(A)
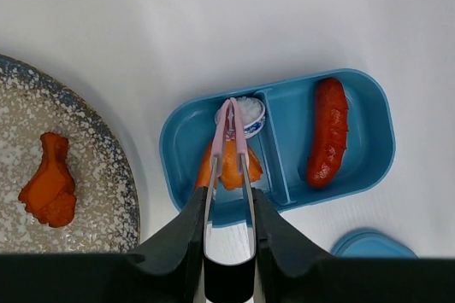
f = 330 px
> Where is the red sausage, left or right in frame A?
Right
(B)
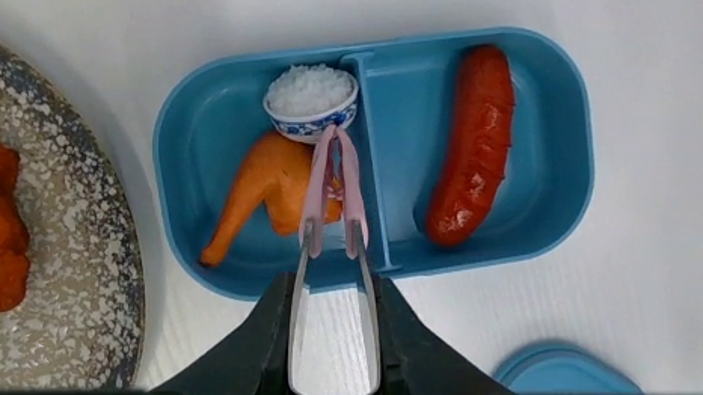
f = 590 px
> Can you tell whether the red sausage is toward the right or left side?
Right
